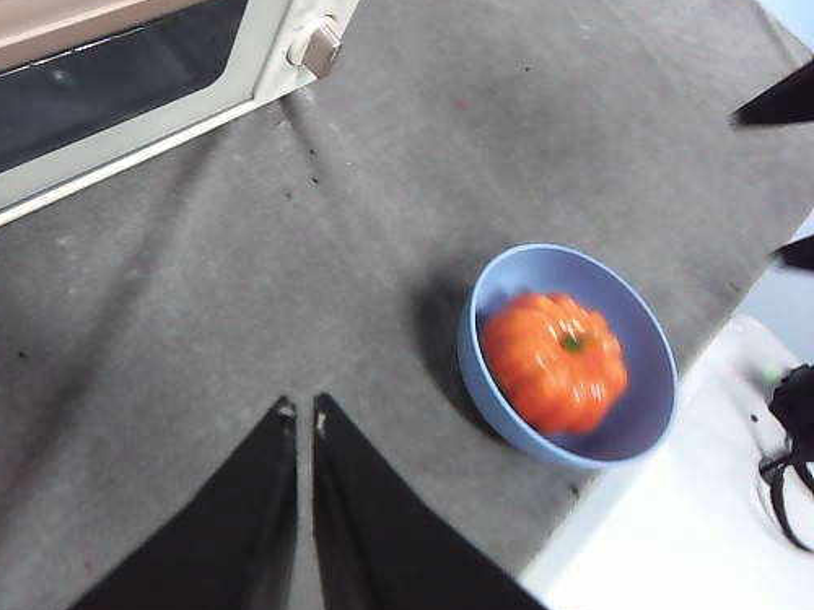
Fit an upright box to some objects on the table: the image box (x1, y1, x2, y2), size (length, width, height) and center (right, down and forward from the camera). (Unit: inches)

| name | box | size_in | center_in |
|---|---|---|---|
| blue bowl | [457, 244, 677, 468] | [5.5, 5.4, 2.0] | [3.4, 1.3, 18.9] |

